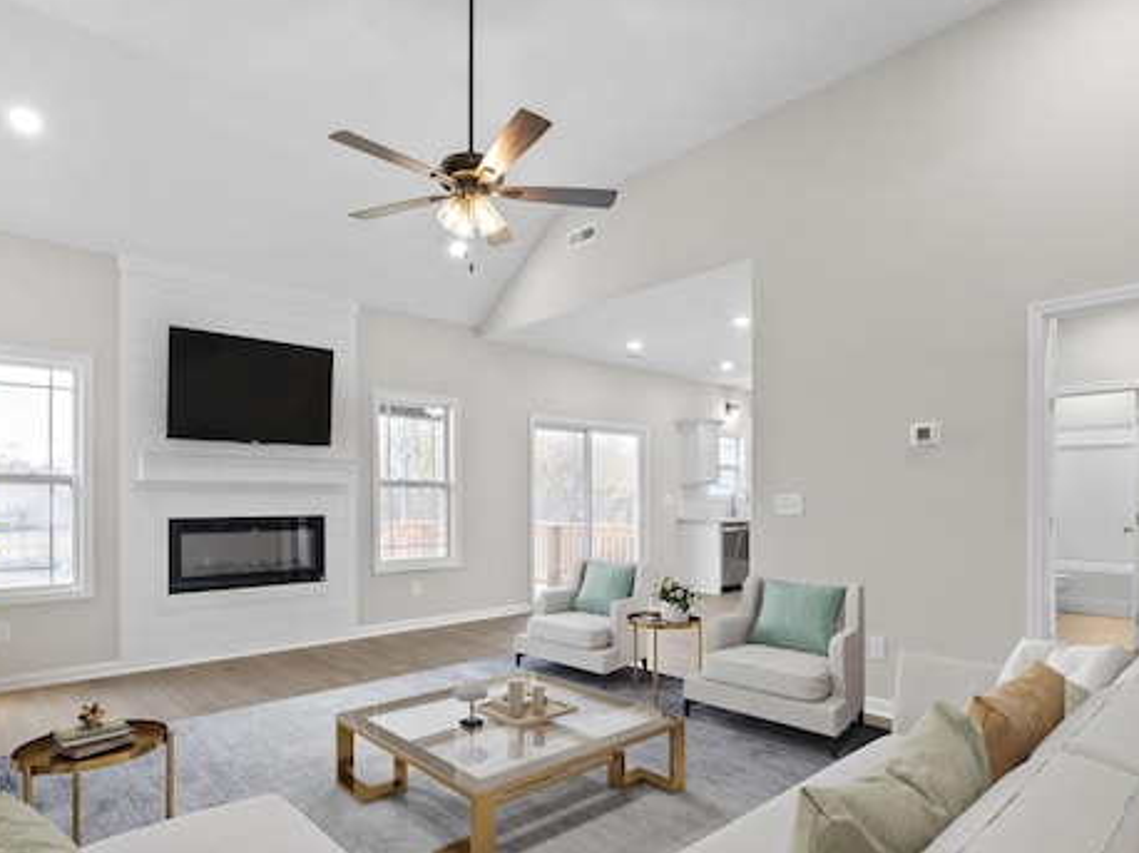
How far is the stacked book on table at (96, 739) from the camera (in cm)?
229.5
